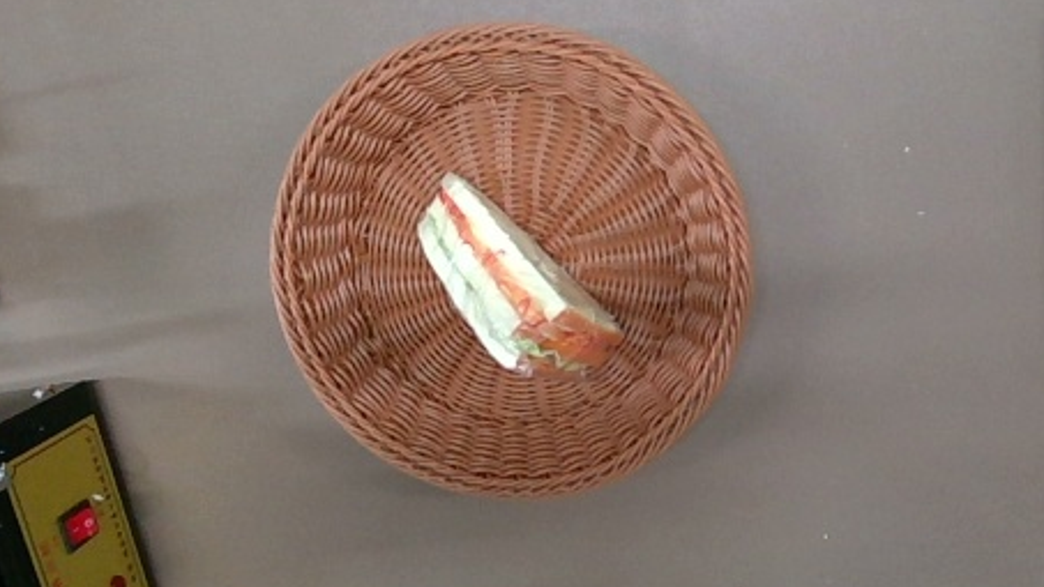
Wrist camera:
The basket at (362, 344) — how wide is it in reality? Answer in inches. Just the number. 11.4
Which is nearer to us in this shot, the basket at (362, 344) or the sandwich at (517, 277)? sandwich
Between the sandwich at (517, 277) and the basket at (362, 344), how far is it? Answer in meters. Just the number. 0.156
